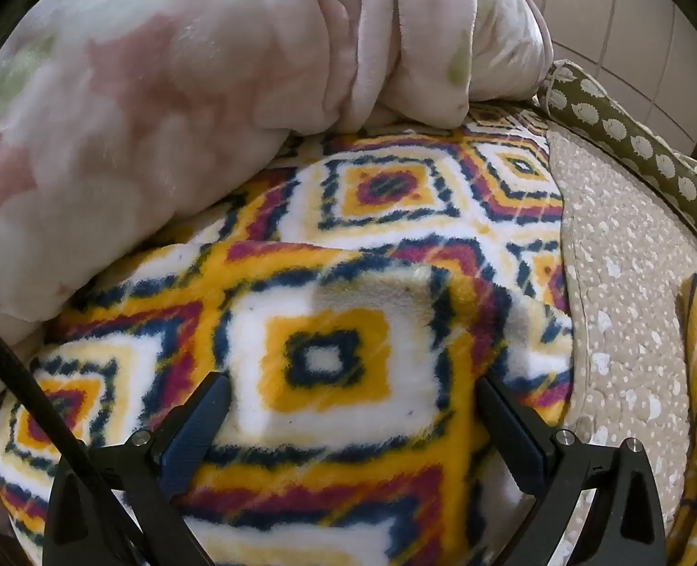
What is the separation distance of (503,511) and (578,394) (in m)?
0.06

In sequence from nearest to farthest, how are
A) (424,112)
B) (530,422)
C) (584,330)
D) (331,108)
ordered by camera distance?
1. (530,422)
2. (584,330)
3. (331,108)
4. (424,112)

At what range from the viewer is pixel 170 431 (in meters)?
0.06

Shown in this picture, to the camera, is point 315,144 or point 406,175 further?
point 315,144

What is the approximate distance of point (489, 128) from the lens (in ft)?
0.87

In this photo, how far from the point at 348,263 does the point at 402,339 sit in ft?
0.12

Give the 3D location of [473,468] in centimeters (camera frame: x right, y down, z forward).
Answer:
(4.5, 6.7, 8.1)

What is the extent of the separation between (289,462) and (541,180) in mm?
266

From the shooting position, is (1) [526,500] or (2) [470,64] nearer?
(1) [526,500]

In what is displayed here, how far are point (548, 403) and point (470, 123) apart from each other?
0.975 ft

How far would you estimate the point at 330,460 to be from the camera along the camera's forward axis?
85mm

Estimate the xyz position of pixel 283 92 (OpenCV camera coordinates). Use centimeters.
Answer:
(-3.6, -10.6, 13.2)

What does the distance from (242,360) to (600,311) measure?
182mm

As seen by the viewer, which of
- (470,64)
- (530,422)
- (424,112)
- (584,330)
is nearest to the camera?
(530,422)

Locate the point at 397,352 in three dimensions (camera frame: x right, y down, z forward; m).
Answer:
(0.019, 0.027, 0.107)

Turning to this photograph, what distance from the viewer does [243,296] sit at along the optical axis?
120 millimetres

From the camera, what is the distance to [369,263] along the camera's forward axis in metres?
0.12

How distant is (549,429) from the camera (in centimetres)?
6.2

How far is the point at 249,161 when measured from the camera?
0.516 ft

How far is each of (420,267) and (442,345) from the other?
34mm

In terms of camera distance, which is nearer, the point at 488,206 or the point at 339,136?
the point at 488,206

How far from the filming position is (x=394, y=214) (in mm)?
153

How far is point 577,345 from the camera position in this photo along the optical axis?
0.10 metres
